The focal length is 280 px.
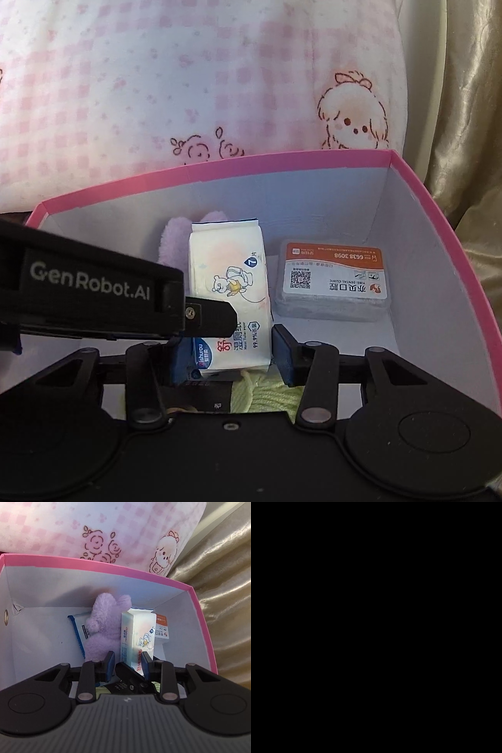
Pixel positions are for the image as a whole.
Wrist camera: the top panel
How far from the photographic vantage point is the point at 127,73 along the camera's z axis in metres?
0.246

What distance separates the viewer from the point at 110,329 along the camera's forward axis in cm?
6.3

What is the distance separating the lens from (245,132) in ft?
0.883

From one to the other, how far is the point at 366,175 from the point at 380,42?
0.730 ft

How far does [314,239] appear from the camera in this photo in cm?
24.0

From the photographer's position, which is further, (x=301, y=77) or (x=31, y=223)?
(x=301, y=77)

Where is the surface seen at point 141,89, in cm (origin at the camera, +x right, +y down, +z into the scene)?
(-11.2, -17.3, 25.5)

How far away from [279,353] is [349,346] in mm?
114

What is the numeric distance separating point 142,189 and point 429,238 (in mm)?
194

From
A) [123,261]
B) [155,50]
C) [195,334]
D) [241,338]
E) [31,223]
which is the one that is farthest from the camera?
[155,50]

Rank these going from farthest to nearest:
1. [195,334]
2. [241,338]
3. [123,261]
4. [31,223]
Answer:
[31,223]
[241,338]
[195,334]
[123,261]

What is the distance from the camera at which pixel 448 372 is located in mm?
128

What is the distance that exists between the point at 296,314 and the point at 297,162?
4.48 inches

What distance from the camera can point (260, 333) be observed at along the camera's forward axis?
0.433 ft

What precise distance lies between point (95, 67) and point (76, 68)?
24mm

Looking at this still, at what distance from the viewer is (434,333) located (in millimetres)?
148

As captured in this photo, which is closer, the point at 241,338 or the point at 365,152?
the point at 241,338

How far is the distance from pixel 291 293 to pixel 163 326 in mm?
139

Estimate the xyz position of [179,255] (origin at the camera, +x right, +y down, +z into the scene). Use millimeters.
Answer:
(-44, 3, 174)

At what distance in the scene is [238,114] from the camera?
0.266 metres

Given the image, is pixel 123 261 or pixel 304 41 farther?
pixel 304 41

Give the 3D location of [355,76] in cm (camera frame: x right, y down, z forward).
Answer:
(12.0, -19.6, 26.5)

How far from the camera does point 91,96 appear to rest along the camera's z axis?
24.6 centimetres
